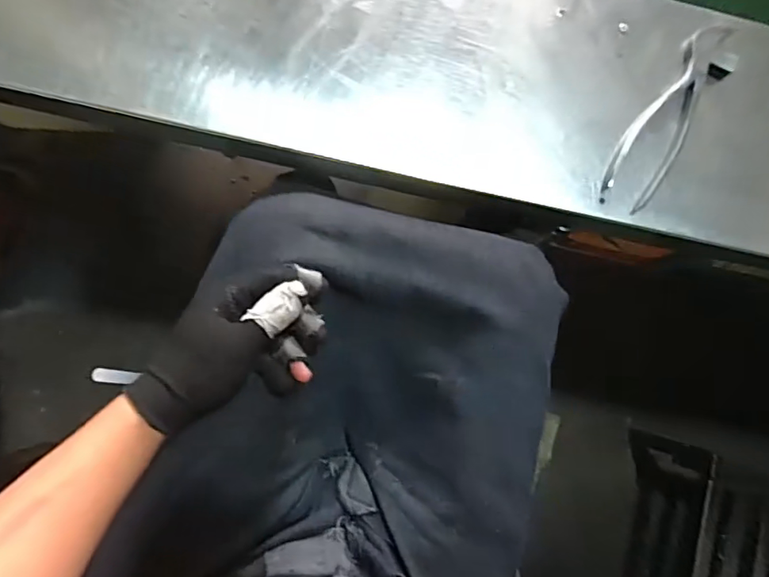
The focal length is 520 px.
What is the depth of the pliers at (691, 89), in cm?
45.9
